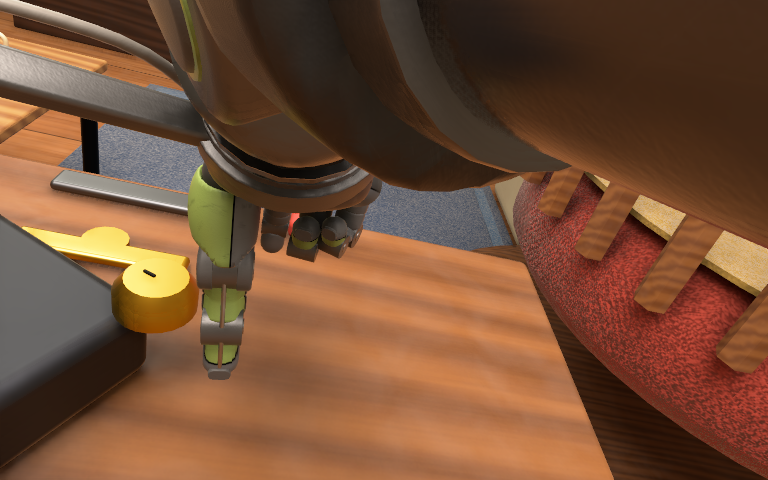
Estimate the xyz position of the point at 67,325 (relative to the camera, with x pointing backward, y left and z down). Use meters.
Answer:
(-0.267, 0.159, 0.043)

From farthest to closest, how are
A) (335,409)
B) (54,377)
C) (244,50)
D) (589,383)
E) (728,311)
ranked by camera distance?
(589,383), (728,311), (335,409), (54,377), (244,50)

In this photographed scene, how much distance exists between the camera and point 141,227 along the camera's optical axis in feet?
1.395

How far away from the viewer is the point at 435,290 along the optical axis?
456 mm

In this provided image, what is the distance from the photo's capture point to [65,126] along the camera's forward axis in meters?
2.061

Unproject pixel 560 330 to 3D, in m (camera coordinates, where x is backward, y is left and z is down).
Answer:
(-1.635, -0.544, 0.279)

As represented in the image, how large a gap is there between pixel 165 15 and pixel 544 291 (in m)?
1.102

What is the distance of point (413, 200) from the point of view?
2.264 meters

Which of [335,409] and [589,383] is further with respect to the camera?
[589,383]

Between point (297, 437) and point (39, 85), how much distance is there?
23.2cm

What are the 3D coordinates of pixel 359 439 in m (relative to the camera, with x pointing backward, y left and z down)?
(-0.314, 0.015, 0.118)

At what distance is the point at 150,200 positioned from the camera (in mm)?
444

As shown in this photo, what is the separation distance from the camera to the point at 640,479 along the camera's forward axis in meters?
1.235

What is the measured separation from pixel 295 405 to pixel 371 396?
0.050m

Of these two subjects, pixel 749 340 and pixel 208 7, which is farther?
pixel 749 340

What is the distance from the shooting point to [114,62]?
2705mm

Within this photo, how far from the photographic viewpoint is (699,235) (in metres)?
0.755

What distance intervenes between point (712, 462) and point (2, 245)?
1.575m

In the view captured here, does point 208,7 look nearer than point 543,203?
Yes

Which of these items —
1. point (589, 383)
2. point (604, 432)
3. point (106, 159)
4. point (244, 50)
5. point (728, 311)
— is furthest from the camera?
point (106, 159)

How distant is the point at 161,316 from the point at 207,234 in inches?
3.04

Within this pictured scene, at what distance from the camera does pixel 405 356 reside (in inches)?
15.01

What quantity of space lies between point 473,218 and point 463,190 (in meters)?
0.249
